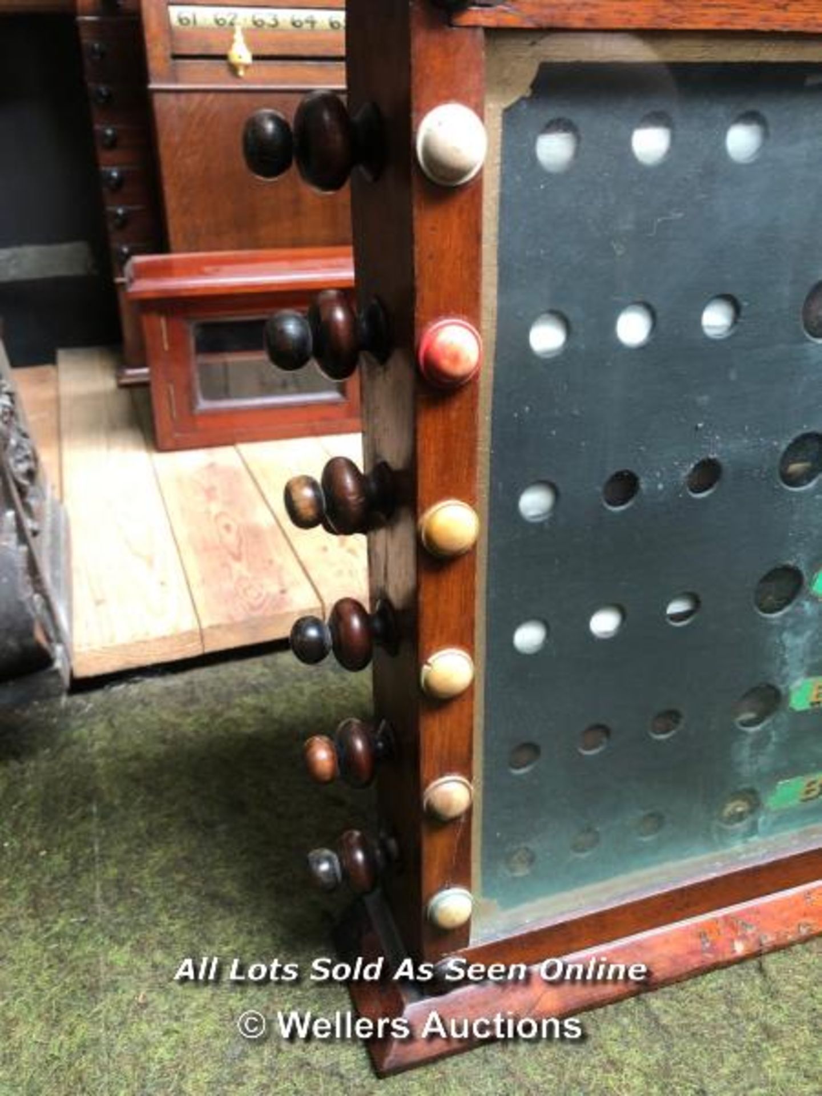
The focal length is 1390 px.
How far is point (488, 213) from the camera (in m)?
1.06
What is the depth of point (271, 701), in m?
1.59
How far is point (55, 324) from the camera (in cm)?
264.5
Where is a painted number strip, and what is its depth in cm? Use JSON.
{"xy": [257, 17], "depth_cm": 206.6}
